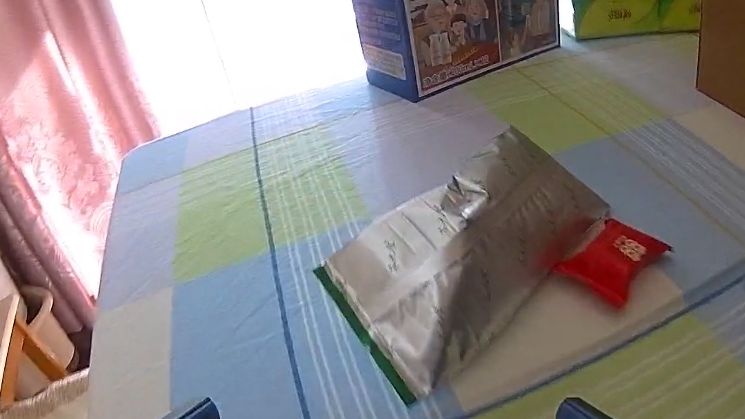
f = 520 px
Answer: to be horizontally centred in the photo, the small red packet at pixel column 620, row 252 moves left.
Left/right direction to push the silver foil pouch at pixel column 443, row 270 to the small red packet: right.
